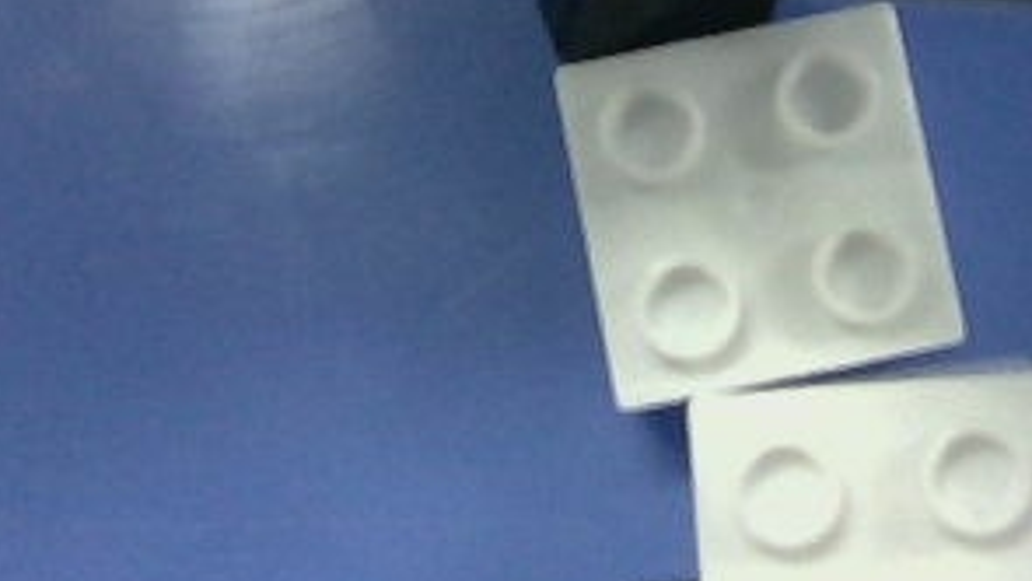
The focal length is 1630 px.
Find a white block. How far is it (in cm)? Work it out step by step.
Position in the image: (760, 215)
Edges: (587, 241), (927, 173)
Apparent span = √((927 − 587)² + (241 − 173)²) = 347 px
True span ≈ 3.1 cm
Distance from the camera = focal length × true span / apparent span = 1630 × 3.1 / 347 = 14.6 cm
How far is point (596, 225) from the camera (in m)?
0.146
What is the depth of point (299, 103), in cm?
16.6
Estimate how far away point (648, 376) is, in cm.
14.3
